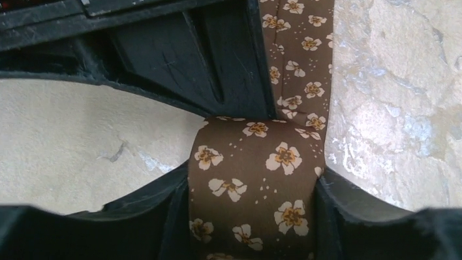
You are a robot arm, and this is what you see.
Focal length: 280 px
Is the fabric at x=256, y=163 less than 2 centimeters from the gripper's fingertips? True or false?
false
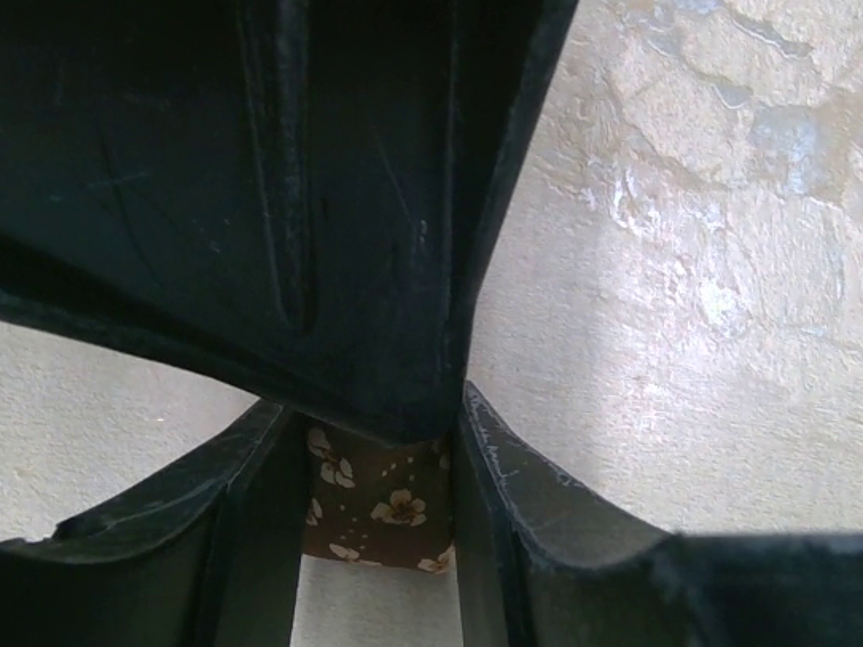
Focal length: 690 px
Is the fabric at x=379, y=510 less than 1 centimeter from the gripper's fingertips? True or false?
false
